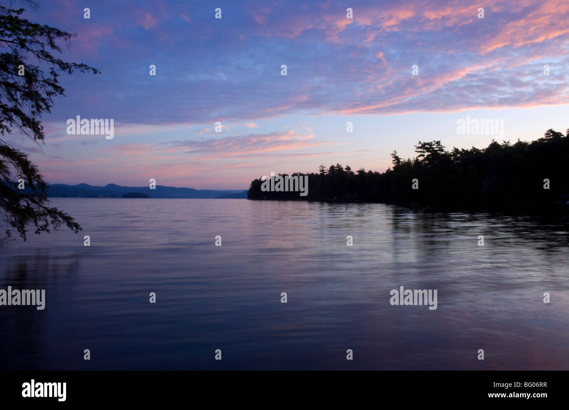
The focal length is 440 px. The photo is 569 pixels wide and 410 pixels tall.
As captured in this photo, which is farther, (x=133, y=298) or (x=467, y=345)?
(x=133, y=298)

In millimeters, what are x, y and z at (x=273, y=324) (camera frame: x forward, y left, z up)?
(12703, 309, -3432)

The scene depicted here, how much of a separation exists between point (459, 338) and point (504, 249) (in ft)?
74.8

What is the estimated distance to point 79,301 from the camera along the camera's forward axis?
626 inches

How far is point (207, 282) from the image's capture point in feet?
64.4

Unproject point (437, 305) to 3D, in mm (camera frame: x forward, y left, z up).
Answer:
(15000, -5223, -3412)

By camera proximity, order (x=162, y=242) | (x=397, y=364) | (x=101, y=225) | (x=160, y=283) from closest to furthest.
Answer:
1. (x=397, y=364)
2. (x=160, y=283)
3. (x=162, y=242)
4. (x=101, y=225)

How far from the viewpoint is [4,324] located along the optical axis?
41.6ft

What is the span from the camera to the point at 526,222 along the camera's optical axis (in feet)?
191

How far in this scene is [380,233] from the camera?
1781 inches

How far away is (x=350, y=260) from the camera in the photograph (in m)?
26.3

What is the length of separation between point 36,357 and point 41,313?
446 cm

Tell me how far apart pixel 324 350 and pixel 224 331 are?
3.04 metres

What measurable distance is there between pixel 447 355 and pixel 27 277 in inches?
749

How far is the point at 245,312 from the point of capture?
46.1 ft

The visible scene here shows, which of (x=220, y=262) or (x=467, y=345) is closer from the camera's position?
(x=467, y=345)

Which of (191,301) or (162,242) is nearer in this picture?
(191,301)

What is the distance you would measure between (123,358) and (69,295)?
323 inches

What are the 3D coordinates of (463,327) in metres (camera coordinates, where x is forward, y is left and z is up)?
(12.29, -4.99, -3.42)

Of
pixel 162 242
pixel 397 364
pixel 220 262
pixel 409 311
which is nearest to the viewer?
pixel 397 364

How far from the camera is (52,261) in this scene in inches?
1048

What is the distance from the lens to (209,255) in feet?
95.7

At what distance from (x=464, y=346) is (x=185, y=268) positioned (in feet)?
53.0
